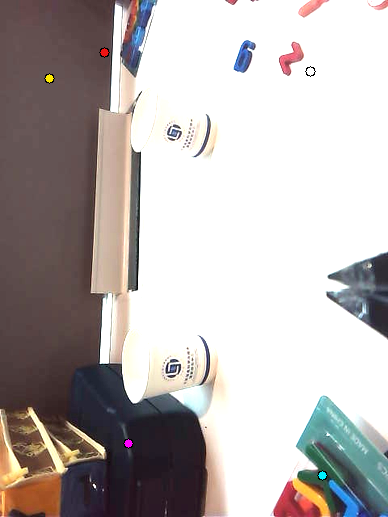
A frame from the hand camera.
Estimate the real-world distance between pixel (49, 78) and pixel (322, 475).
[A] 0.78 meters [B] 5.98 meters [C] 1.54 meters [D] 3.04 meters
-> A
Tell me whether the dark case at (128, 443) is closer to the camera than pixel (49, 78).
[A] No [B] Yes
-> B
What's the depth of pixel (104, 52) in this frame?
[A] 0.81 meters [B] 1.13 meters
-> A
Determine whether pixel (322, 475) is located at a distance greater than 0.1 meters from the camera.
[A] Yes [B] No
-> A
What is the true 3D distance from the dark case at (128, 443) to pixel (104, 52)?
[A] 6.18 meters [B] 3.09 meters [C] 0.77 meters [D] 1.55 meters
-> C
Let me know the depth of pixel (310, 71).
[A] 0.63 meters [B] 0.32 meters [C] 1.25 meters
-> B
